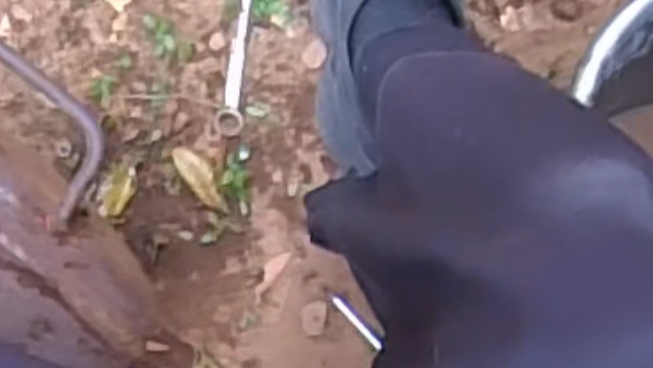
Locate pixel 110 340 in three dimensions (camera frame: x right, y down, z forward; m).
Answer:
(-0.112, 0.081, 0.519)

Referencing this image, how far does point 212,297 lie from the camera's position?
2.442 ft

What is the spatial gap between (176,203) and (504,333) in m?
0.47

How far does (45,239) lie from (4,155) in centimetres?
4.4

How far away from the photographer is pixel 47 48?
768 millimetres

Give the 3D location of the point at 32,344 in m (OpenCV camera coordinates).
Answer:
(-0.140, 0.076, 0.473)

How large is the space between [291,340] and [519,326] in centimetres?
45.3

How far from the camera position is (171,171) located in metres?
0.75

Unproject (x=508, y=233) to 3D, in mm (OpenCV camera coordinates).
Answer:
(58, 17, 344)

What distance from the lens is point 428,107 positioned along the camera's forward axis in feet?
1.65

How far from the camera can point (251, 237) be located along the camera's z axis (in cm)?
75.6

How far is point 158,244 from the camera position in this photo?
0.74 meters

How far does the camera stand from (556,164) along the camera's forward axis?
37.3cm

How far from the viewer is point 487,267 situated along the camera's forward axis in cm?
33.9

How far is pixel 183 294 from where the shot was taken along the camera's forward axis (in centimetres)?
74.5

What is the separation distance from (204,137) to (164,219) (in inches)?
2.69
